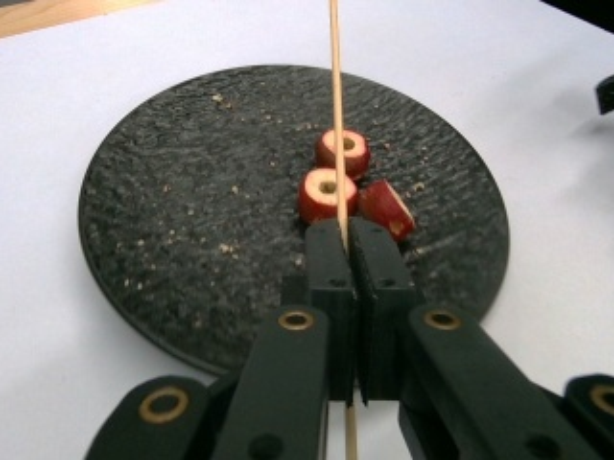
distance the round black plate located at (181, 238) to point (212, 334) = 5.3 cm
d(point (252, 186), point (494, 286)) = 12.6 cm
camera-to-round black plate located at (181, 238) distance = 19.1 cm
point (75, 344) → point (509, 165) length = 26.6 cm
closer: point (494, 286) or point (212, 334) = point (212, 334)
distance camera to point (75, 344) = 16.9 cm
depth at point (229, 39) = 33.1 cm
